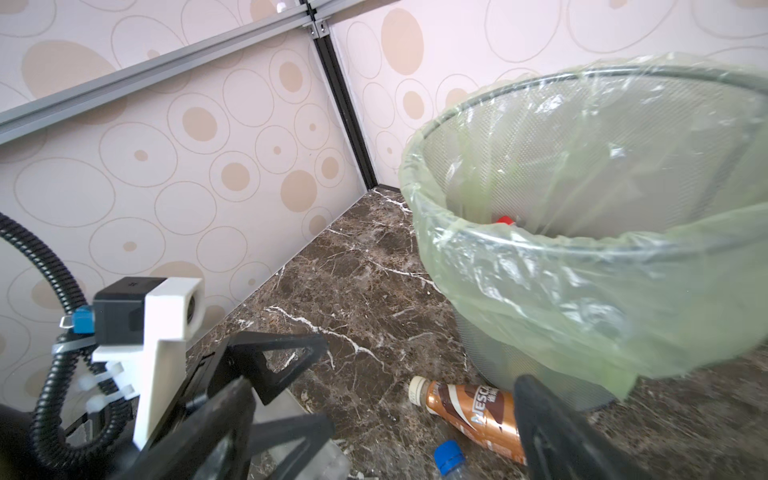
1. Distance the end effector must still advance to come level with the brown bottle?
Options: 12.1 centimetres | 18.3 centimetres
12.1 centimetres
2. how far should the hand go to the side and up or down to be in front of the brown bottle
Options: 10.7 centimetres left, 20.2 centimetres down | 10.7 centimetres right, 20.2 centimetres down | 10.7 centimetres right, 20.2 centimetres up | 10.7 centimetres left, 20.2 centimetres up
10.7 centimetres right, 20.2 centimetres down
